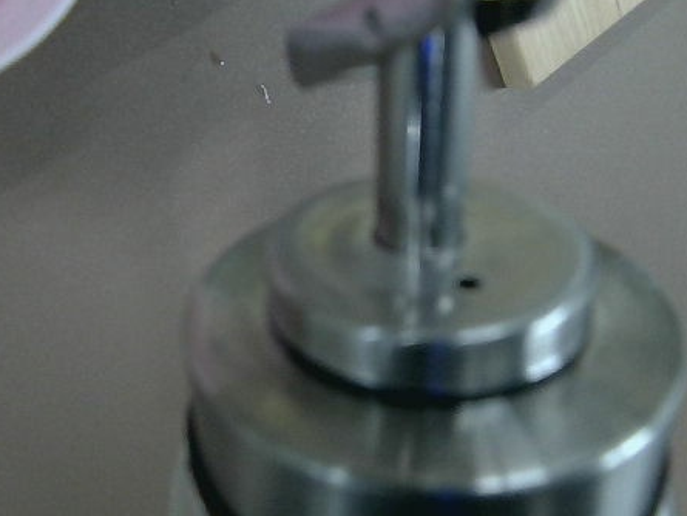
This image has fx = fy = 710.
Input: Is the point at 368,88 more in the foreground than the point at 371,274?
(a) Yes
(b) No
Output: b
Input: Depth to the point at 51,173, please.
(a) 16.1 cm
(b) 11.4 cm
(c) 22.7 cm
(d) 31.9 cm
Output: c
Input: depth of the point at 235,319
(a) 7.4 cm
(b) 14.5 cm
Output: b
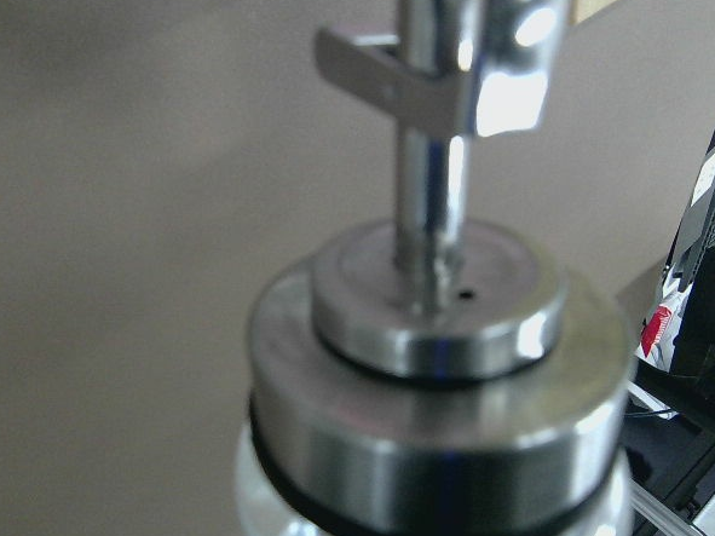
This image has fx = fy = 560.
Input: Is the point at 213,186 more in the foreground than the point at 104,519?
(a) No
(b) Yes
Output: b
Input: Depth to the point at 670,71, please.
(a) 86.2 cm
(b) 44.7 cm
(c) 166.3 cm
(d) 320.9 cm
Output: b
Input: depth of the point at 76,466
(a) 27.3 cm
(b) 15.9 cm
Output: a
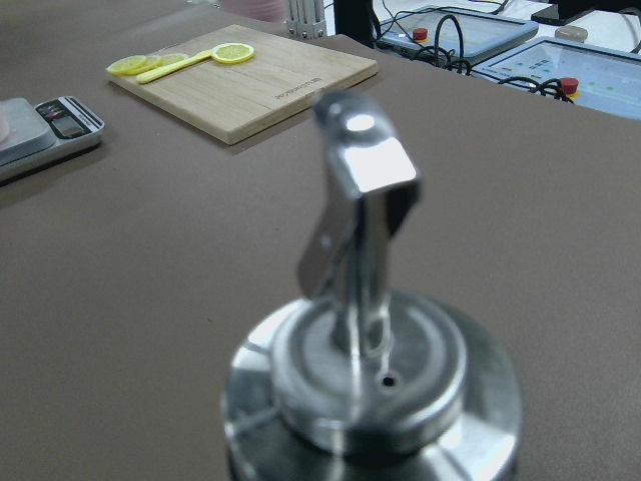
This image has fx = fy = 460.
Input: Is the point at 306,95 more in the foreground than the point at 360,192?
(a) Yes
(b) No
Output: b
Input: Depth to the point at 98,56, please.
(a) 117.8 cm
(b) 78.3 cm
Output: b
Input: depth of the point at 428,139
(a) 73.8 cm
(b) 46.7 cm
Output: b
